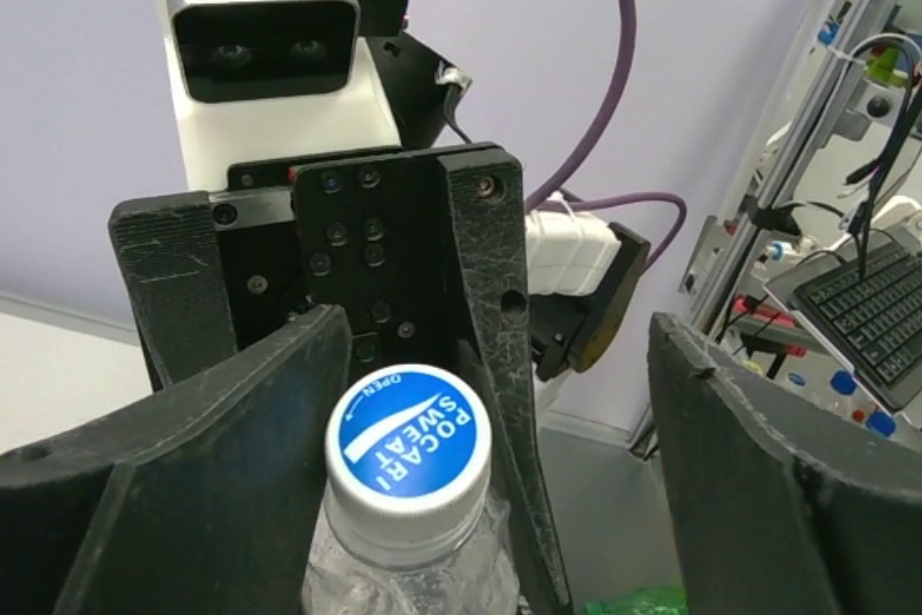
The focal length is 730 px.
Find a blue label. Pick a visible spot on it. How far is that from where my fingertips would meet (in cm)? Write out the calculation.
Where the fingertips would meet: at (497, 323), depth ~ 14.9 cm
Blue label: at (405, 425), depth ~ 12.7 cm
Ahead = object depth - fingertip depth = 12.7 - 14.9 = -2.2 cm
Right of the fingertips ~ -1.6 cm
Down from the fingertips ~ 1.6 cm
Distance = sqrt(ahead**2 + right**2 + down**2) = sqrt((-2.2)**2 + (-1.6)**2 + 1.6**2) = 3.2 cm
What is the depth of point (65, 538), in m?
0.06
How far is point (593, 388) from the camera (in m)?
1.04
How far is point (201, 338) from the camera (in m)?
0.17
